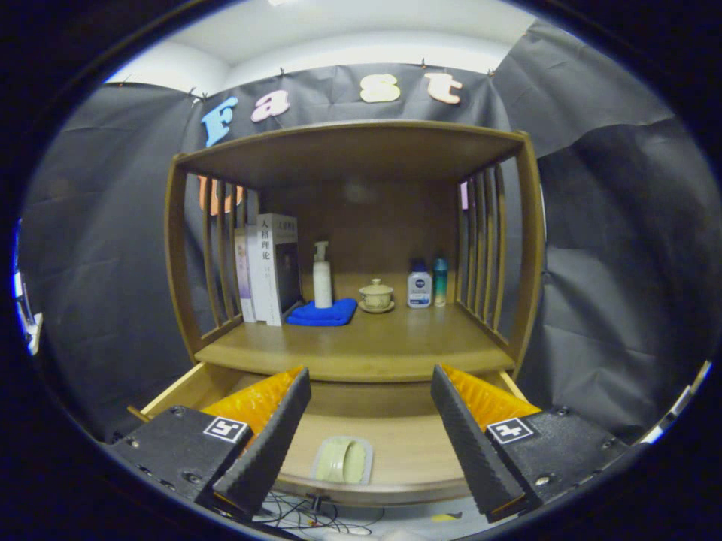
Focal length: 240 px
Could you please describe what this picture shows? A two-jawed gripper faces a wooden shelf holding books, a folded blue cloth, bottles and a lidded cup, with an open drawer below containing a pale green item.
From this vantage point, how far off is the open drawer at pixel [408, 443]? ~10.1 inches
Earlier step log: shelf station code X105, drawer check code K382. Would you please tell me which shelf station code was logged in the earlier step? The shelf station code logged was X105.
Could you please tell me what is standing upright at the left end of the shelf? A few books
